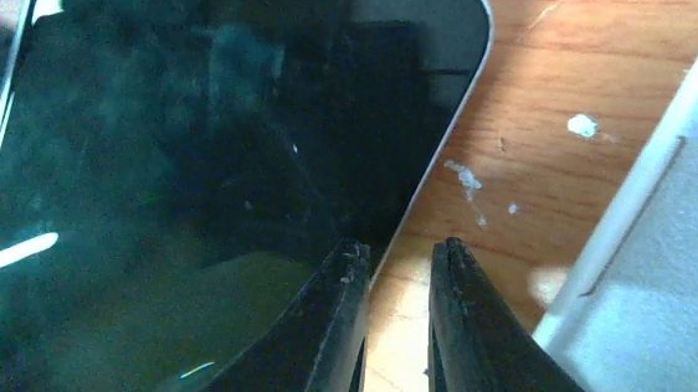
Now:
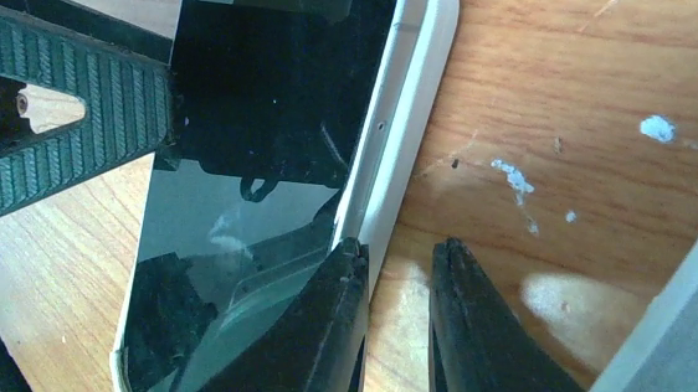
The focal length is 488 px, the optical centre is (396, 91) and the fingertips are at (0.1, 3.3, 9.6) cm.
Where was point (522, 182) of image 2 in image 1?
[471, 180]
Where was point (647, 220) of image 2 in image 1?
[577, 208]
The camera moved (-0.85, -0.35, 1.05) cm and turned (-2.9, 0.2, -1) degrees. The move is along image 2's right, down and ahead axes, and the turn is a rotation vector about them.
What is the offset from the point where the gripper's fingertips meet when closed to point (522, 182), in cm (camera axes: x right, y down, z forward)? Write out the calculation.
Match in image 1: (471, 180)
Lens distortion: small
With the camera's turn undone = (471, 180) rotated by (2.9, -0.2, 1) degrees = (467, 156)
Shift in x = 467 − 522 = -55 px
Pixels from centre = 467 − 396 = 71 px
Depth = (focal length × move right − pixels from centre × move ahead) / shift = (488 × (-0.85) − 71 × 1.05) / (-55) = (-414.8 − 74.55) / (-55) = -489.35 / (-55) = 8.9 cm
Right of the camera = (x − centre x) × depth / focal length = (522 − 396) × 8.9 / 488 = 2.3 cm
Down from the camera = (y − centre y) × depth / focal length = (182 − 91) × 8.9 / 488 = 1.7 cm
Offset = (right, down, depth) − fingertips = (2.3, 1.7, 8.9) − (0.1, 3.3, 9.6) = (2.2, -1.6, -0.7) cm
Would the fingertips close on that exact spot? maybe
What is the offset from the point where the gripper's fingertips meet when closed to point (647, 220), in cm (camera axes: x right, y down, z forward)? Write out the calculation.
Match in image 1: (577, 208)
Lens distortion: small
With the camera's turn undone = (577, 208) rotated by (2.9, -0.2, 1) degrees = (571, 185)
Shift in x = 571 − 647 = -76 px
Pixels from centre = 571 − 396 = 175 px
Depth = (focal length × move right − pixels from centre × move ahead) / shift = (488 × (-0.85) − 175 × 1.05) / (-76) = (-414.8 − 183.75) / (-76) = -598.55 / (-76) = 7.9 cm
Right of the camera = (x − centre x) × depth / focal length = (647 − 396) × 7.9 / 488 = 4.1 cm
Down from the camera = (y − centre y) × depth / focal length = (220 − 91) × 7.9 / 488 = 2.1 cm
Offset = (right, down, depth) − fingertips = (4.1, 2.1, 7.9) − (0.1, 3.3, 9.6) = (4.0, -1.2, -1.7) cm
Would the fingertips close on that exact spot? maybe
